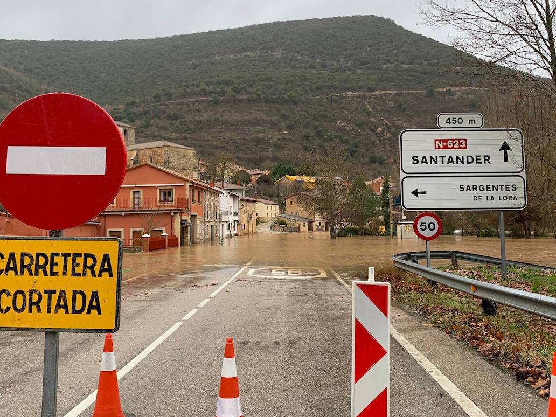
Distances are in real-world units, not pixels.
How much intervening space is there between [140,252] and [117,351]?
1342 inches

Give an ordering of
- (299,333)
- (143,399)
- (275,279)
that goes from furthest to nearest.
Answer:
1. (275,279)
2. (299,333)
3. (143,399)

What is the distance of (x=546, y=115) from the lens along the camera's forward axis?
48.5 ft

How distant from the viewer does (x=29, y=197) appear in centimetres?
281

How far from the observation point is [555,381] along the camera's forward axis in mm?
3254

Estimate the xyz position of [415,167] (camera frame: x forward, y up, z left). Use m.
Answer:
(11.39, 0.93, -3.06)

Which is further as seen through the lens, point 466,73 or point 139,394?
point 466,73

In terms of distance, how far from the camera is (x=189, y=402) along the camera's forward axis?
435 centimetres

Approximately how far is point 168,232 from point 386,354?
160 feet

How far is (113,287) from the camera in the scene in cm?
276

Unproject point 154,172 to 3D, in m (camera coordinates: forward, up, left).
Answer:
(53.27, 3.80, 13.08)

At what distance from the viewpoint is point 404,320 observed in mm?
8396

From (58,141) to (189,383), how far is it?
2.94m

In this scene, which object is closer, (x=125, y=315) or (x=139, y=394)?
(x=139, y=394)

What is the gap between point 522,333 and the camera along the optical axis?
6777mm

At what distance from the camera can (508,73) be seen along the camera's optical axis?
12991 millimetres

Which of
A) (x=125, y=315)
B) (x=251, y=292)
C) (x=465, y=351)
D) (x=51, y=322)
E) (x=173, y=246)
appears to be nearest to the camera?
(x=51, y=322)

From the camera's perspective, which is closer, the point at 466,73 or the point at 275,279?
the point at 466,73

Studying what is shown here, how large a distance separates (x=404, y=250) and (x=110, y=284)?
118 ft

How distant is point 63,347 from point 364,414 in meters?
4.64

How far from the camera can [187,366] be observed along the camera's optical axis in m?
5.54

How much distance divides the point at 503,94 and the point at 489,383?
36.4ft

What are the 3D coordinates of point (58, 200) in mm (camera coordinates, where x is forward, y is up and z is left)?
(2794, 44, 1216)
